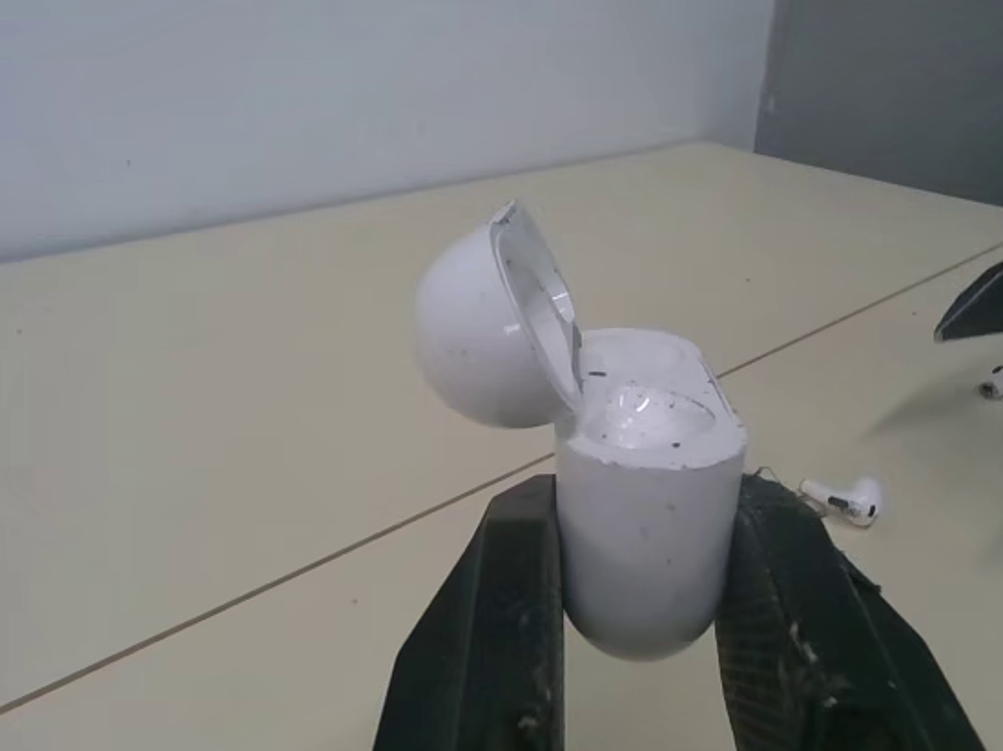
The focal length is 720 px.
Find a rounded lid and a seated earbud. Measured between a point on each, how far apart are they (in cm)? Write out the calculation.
Rounded lid: pixel (496, 319), depth ≈ 6.9 cm
Seated earbud: pixel (858, 505), depth ≈ 26.1 cm
Difference in the image plane ≈ 11.6 cm
Depth difference = 26.1 - 6.9 = 19.2 cm
Total distance = √(difference in the image plane² + depth difference²) = √(11.6² + 19.2²) = 22.4 cm
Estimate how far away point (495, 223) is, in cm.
7.5
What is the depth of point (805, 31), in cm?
83.4
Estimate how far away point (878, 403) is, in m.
0.34
